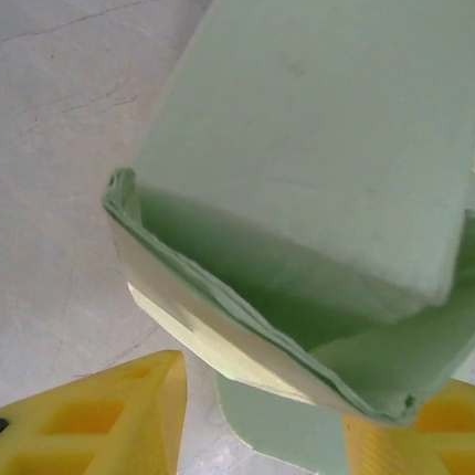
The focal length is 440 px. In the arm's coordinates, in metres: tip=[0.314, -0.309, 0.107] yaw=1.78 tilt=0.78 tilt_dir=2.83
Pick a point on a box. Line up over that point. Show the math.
Box: at (331, 111)
Going straight down, the gripper lands at: (162, 342)
Error right in the image ≈ -0.014 m (measured parallel to the ground, though from here the point appears right of the landing spot)
Error up in the image ≈ 0.038 m
Image right, in the arm's axes = (cos(yaw), sin(yaw)) = (cos(1.78), sin(1.78)) = (-0.208, 0.978)
Image up, in the arm's axes = (-sin(yaw), cos(yaw)) = (-0.978, -0.208)
Move = error right · image right + error up · image up = -0.014 · (-0.208, 0.978) + 0.038 · (-0.978, -0.208) = (-0.034, -0.022) m
Goal = tip + move = (0.314, -0.309) + (-0.034, -0.022) = (0.280, -0.331) m
Distance to move = √((-0.034)² + (-0.022)²) = 0.040 m
Lined up before the move (within 0.02 m)? 0.040 ≥ 0.02, so no
